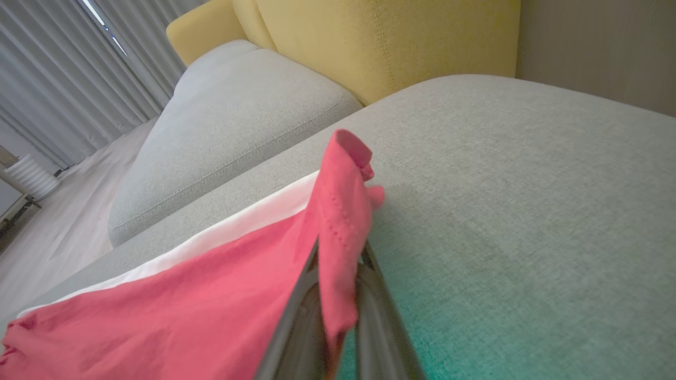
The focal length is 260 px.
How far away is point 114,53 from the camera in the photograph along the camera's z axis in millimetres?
2568

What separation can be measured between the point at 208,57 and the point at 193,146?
1.65 metres

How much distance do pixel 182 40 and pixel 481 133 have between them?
8.859ft

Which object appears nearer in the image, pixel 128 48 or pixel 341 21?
pixel 341 21

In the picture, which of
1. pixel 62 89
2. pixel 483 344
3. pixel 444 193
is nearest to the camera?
pixel 483 344

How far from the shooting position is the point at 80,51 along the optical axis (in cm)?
245.1

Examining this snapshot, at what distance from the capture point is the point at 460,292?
0.446 feet

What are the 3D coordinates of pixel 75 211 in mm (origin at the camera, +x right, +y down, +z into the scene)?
(-1783, 2, 1698)

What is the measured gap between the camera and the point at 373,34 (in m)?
0.42

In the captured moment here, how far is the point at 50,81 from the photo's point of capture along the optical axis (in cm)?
247.2

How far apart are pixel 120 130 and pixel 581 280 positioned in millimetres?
3971

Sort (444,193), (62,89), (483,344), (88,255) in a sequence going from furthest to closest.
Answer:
(62,89), (88,255), (444,193), (483,344)

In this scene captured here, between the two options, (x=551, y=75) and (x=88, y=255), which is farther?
(x=88, y=255)

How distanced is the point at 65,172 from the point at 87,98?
86.5 cm

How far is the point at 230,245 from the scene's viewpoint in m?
0.18

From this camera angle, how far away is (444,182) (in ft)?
0.64

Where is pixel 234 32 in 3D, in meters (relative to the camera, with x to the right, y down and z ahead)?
(-0.865, -1.487, 2.135)

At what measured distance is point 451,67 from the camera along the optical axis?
46.1 cm

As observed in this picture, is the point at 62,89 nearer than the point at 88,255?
No

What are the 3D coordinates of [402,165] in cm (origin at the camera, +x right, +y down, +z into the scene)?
(5.5, -3.9, 22.4)

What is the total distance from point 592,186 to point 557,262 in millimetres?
65

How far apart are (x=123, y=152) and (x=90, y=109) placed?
104.9 centimetres

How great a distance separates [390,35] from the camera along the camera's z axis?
1.348ft
